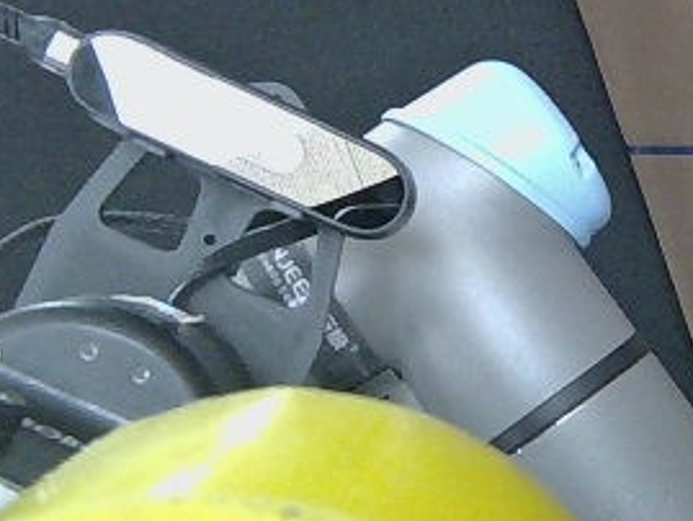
* **the surface at [230, 336] depth (from camera):** 336 mm
* **farther target (the surface at [266, 308], the surface at [323, 499]):** The surface at [266, 308]
* **direct distance the surface at [230, 336]–the surface at [1, 439]:** 69 mm
* **the surface at [1, 439] distance from lens:** 290 mm
* **Euclidean the surface at [106, 486]–the surface at [323, 499]:** 21 mm
* **depth at the surface at [106, 486]:** 119 mm
* **the surface at [408, 63] depth (from camera):** 1359 mm
